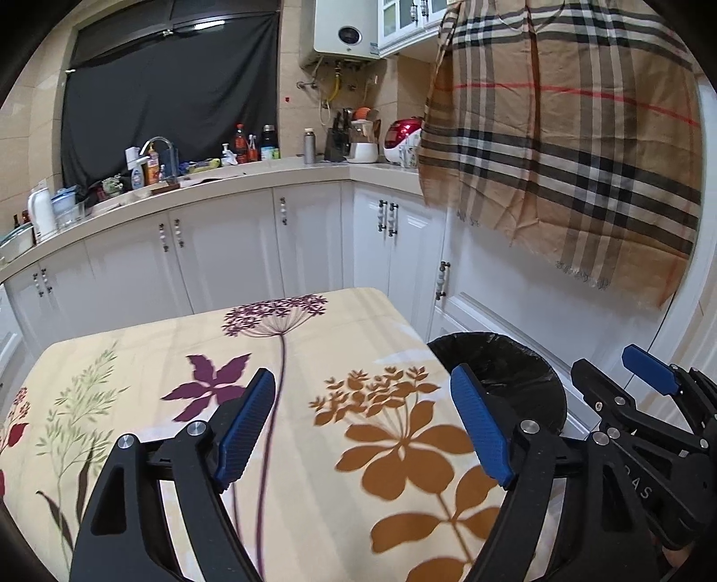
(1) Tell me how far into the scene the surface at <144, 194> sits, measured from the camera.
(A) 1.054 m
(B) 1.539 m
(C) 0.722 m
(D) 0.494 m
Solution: A
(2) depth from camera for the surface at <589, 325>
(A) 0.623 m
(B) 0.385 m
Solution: B
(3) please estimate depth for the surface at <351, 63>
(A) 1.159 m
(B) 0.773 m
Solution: A
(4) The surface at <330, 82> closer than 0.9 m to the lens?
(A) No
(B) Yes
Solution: A
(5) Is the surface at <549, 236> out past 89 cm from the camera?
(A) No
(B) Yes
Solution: A
